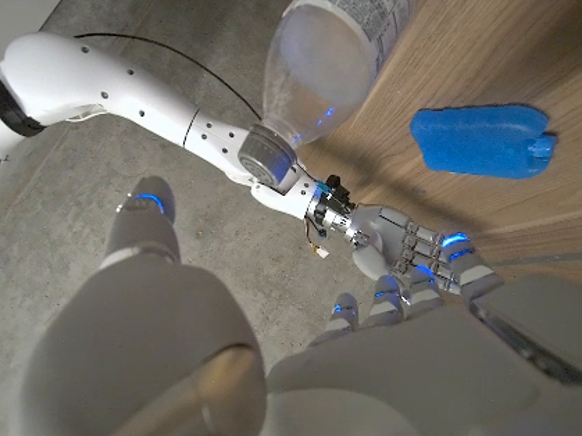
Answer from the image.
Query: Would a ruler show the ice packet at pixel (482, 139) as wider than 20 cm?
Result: Nope.
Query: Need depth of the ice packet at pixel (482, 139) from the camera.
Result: 32.7 cm.
